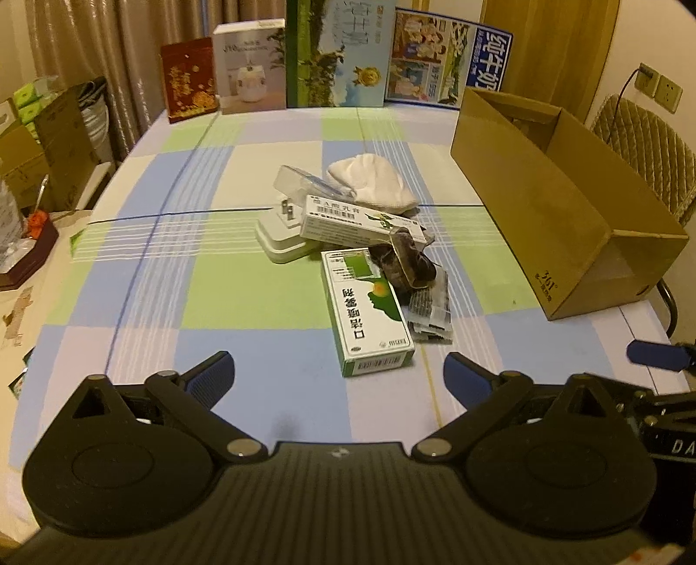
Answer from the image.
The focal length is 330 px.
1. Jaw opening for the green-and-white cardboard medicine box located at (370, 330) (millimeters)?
Approx. 57 millimeters
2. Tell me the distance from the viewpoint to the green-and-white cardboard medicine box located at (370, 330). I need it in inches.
Approx. 9.9 inches
